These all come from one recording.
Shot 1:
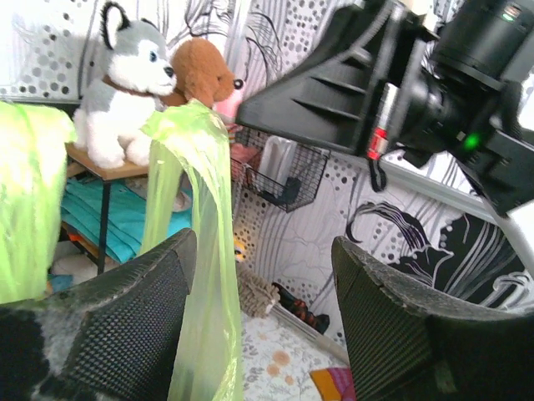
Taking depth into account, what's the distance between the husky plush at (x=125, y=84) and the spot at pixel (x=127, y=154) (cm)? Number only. 11.9
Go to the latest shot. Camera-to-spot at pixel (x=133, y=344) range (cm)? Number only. 8.6
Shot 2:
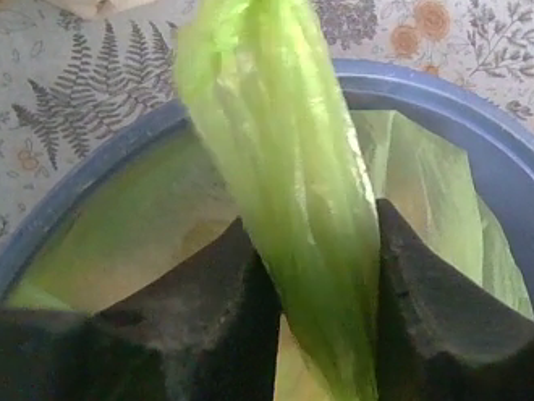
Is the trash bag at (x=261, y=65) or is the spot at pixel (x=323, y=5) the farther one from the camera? spot at pixel (x=323, y=5)
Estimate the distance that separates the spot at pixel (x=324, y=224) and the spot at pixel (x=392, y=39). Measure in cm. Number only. 45.9
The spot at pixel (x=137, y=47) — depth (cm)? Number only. 44.7
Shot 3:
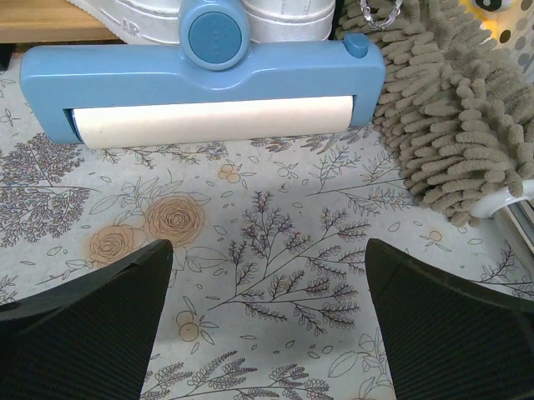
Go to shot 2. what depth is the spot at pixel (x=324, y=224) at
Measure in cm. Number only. 11.4
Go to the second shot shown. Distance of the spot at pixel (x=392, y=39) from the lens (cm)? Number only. 53.8
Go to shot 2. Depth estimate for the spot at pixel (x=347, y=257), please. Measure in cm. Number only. 11.7
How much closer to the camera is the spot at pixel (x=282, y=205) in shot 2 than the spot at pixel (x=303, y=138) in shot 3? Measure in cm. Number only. 14.3
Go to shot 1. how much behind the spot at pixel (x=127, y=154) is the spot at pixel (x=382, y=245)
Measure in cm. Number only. 21.4
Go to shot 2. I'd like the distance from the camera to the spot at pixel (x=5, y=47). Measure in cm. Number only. 41.5
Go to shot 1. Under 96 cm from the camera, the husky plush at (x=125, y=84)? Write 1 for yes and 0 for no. 1
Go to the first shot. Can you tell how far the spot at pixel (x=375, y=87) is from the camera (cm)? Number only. 19.1
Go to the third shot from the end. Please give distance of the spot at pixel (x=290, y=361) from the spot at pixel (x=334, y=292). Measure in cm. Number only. 22.4
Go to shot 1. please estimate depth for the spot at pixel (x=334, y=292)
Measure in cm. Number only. 87.6
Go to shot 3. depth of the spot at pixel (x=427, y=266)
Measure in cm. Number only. 10.4
